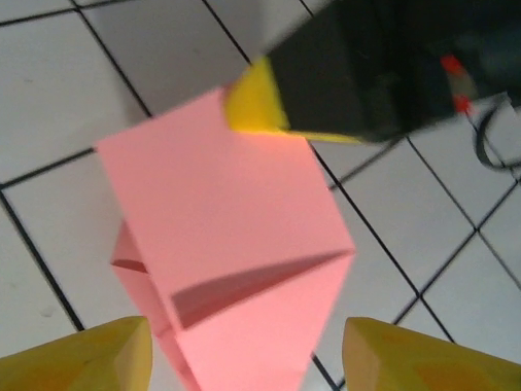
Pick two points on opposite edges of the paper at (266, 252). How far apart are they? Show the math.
True span ≈ 11.5 cm
Edges: (140, 309), (341, 219)
Span in pixels = √((341 − 140)² + (309 − 219)²) = 220 px
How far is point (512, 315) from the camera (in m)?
0.324
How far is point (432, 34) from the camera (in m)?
0.137
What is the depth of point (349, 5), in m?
0.166
